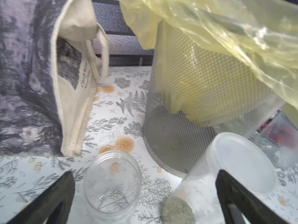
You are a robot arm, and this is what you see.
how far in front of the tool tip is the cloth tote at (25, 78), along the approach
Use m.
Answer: 0.159m.
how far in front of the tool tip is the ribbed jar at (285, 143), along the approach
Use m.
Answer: 0.159m.
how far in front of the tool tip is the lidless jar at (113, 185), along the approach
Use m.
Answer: 0.098m.
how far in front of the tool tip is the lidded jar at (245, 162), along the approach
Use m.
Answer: 0.031m.
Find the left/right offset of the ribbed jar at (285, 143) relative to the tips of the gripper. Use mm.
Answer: Right: 291mm.
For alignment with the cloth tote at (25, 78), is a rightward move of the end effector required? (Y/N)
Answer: N.
